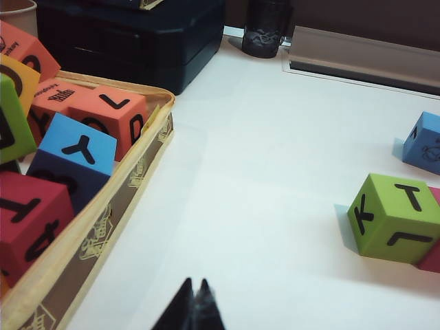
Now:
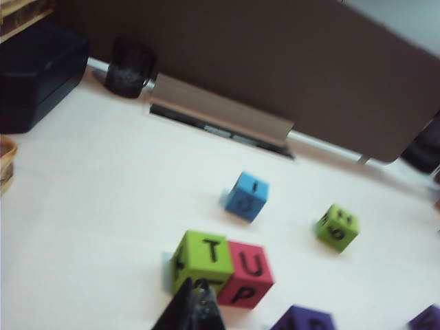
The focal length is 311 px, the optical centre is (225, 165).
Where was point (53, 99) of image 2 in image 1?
[199, 62]
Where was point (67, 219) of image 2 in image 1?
[227, 169]
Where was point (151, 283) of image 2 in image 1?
[329, 238]
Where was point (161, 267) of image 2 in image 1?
[338, 221]
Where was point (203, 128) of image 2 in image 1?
[351, 78]
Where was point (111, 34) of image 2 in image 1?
out of view
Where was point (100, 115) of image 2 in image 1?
[242, 76]
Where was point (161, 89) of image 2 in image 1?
[300, 43]
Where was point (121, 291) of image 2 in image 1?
[295, 243]
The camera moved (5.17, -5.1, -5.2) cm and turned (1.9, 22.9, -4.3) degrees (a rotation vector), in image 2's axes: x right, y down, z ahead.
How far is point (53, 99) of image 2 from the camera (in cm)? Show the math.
Same point in image 1: (199, 62)
Lens distortion: small
With the camera's turn undone = (199, 62) rotated by (-1.9, -22.9, 4.3) degrees = (72, 55)
Shift in y = 55 − 99 = -44 px
Pixels from centre = 55 − 165 = -110 px
Depth = (focal length × move down − pixels from centre × move ahead) ÷ shift = (311 × (-5.1) − (-110) × (-5.2)) ÷ (-44) = (-1586.1 − 572) ÷ (-44) = -2158.1 ÷ (-44) = 49.0 cm
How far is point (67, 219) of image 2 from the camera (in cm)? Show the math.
Same point in image 1: (227, 169)
Lens distortion: small
With the camera's turn undone = (227, 169) rotated by (-1.9, -22.9, 4.3) degrees = (95, 175)
Shift in y = 175 − 219 = -44 px
Pixels from centre = 175 − 165 = 10 px
Depth = (focal length × move down − pixels from centre × move ahead) ÷ shift = (311 × (-5.1) − 10 × (-5.2)) ÷ (-44) = (-1586.1 − (-52)) ÷ (-44) = -1534.1 ÷ (-44) = 34.9 cm
